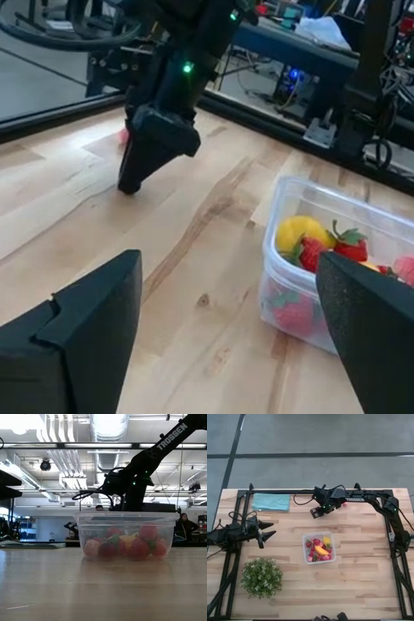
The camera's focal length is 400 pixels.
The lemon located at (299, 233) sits 29.4 cm from the gripper's fingertips.
